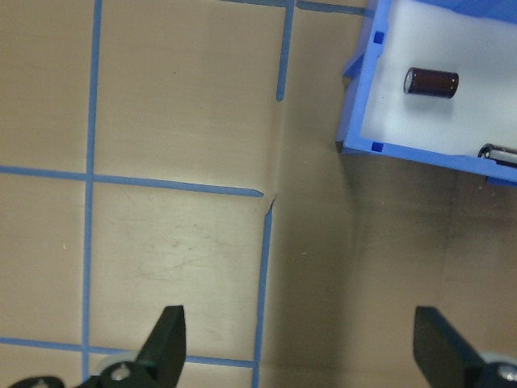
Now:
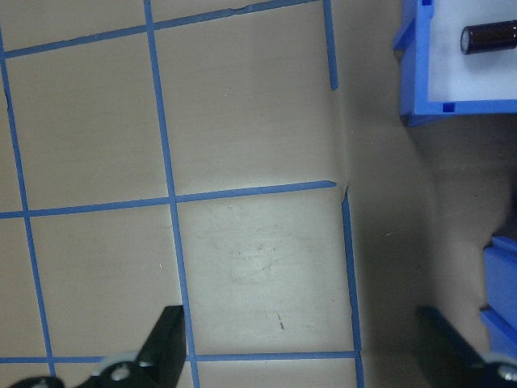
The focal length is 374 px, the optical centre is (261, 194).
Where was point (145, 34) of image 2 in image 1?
out of view
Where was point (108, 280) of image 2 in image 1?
[1, 251]
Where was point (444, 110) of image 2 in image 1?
[373, 148]
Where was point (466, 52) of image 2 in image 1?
[407, 91]
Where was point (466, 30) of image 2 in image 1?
[411, 71]
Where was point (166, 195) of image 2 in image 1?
[83, 171]
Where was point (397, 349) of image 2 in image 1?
[291, 364]
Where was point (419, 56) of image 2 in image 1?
[361, 91]
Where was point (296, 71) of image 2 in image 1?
[245, 73]
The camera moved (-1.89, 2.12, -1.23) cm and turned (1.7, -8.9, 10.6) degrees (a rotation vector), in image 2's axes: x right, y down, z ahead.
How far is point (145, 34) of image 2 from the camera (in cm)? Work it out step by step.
Match in image 1: out of view, so can't triangulate
Estimated depth ≈ 52.5 cm
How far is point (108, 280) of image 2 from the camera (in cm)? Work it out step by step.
Match in image 1: (1, 251)
Lens distortion: small
Corrected for the turn = (1, 251) rotated by (-1.7, 8.9, -10.6) degrees = (92, 295)
Parallax in x = 92 - 108 = -16 px
Pixels from centre = 92 - 261 = -169 px
Depth = (focal length · move right - pixels from centre · move ahead) / parallax = (374 · (-1.89) - (-169) · (-1.23)) / (-16) = (-706.86 - 207.87) / (-16) = -914.73 / (-16) = 57.2 cm
